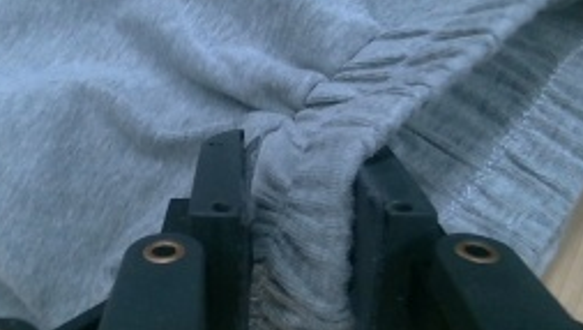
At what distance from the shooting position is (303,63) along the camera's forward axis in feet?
0.41

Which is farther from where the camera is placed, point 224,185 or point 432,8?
point 432,8

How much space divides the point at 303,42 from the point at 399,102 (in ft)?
0.13

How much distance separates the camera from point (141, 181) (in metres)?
0.12

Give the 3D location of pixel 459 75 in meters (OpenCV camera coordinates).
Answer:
(0.031, -0.017, 0.097)

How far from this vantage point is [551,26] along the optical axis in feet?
0.38

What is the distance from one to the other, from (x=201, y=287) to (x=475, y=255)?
3.8 centimetres

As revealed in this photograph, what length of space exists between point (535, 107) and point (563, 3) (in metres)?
0.03

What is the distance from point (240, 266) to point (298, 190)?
0.02m

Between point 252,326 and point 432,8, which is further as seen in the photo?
point 432,8

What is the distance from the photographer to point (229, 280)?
0.08 metres

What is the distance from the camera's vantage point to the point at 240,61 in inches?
4.94

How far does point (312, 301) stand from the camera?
3.53 inches

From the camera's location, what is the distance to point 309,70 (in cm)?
12.2

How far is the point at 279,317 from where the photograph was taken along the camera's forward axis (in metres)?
0.09

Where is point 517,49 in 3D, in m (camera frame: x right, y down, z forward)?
(0.048, -0.025, 0.113)

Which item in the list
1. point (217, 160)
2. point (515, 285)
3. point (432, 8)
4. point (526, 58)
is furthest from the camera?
point (432, 8)

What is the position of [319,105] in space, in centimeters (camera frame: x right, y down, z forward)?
(0.6, -1.3, 10.7)

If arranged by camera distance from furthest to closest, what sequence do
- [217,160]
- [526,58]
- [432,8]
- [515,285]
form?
[432,8] > [526,58] > [217,160] > [515,285]

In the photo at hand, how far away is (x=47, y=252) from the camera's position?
0.335 feet

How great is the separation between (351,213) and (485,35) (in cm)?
4.4

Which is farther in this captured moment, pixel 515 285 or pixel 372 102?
pixel 372 102

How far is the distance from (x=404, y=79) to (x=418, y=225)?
3.6 centimetres
